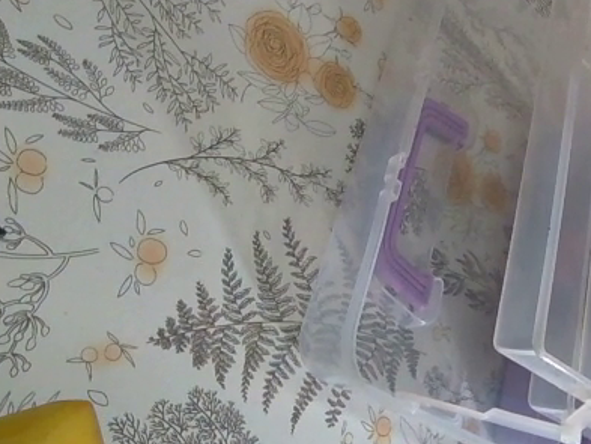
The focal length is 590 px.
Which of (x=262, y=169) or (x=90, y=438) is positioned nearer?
(x=90, y=438)

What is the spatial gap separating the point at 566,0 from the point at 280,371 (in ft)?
0.723

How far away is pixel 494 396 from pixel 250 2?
0.280 meters

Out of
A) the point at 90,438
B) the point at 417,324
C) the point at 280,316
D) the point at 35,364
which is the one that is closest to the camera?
the point at 90,438

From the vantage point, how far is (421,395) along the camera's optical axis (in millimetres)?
331

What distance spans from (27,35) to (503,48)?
1.113 ft

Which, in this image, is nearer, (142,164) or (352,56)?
(142,164)

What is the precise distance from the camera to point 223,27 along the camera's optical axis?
292mm

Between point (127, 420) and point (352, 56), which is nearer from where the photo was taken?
point (127, 420)

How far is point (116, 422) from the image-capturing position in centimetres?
23.5

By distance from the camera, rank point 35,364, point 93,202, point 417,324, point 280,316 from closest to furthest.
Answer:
1. point 35,364
2. point 93,202
3. point 280,316
4. point 417,324

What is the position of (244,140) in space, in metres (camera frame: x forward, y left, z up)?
(0.289, 0.024, 0.040)

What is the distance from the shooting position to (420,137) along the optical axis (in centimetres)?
36.3

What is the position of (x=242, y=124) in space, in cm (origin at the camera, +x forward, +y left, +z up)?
(29.0, 2.5, 4.8)

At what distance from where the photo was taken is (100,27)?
25.6 cm

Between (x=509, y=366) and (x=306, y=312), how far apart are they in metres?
0.155

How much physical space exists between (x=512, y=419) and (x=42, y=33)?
10.18 inches

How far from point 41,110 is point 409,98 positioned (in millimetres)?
170

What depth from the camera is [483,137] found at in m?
0.406

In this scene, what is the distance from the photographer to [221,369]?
26.4cm

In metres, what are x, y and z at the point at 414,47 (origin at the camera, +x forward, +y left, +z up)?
(0.375, -0.078, 0.114)

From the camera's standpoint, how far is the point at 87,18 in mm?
253

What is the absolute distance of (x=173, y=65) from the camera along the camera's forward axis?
27.3 cm
